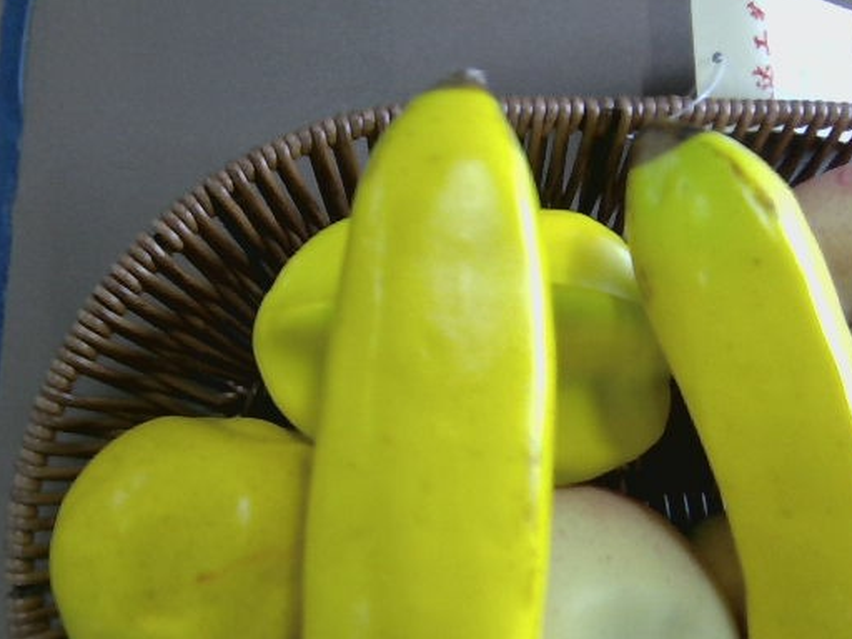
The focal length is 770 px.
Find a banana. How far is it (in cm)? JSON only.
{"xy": [433, 451], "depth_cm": 11.9}
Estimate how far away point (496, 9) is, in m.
0.23
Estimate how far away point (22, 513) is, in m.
0.18
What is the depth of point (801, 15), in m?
0.22
